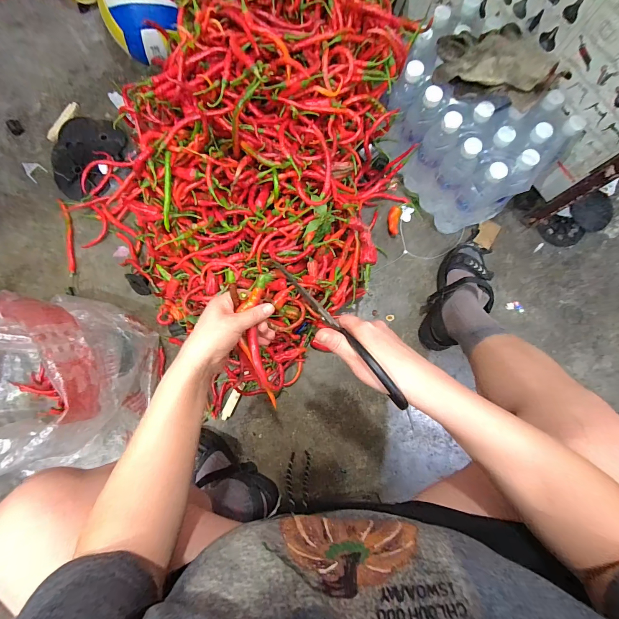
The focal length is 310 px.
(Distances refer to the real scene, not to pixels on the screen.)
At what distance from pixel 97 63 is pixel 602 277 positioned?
1.39 meters

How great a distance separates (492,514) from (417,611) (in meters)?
0.20

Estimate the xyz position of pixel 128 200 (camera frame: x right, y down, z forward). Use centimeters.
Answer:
(-43.2, -26.0, 74.4)

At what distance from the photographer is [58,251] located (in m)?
0.77

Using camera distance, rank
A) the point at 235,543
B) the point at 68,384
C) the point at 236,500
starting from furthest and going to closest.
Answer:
the point at 236,500, the point at 68,384, the point at 235,543

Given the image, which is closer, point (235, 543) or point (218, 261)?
point (235, 543)

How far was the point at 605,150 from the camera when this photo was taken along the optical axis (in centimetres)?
56.1

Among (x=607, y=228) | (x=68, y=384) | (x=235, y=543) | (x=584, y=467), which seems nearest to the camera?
(x=235, y=543)

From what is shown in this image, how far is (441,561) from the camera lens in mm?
199

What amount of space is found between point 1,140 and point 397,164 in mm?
1001

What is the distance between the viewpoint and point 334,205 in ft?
1.97

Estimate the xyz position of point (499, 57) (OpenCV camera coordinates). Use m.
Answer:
(0.312, -0.413, 0.511)

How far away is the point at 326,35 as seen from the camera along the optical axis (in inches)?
21.81

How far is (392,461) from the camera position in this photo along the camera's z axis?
0.70 m

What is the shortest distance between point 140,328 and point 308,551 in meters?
0.62

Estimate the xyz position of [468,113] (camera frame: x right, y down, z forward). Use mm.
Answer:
(292, -359, 572)

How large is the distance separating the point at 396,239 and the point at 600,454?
55.6cm

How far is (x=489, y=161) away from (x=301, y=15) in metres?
0.42

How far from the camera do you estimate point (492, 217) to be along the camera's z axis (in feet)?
2.31

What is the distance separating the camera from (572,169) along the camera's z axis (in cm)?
62.7

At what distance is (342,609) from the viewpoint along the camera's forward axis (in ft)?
0.58

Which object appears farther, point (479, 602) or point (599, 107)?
point (599, 107)

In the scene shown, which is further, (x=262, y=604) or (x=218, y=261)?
(x=218, y=261)
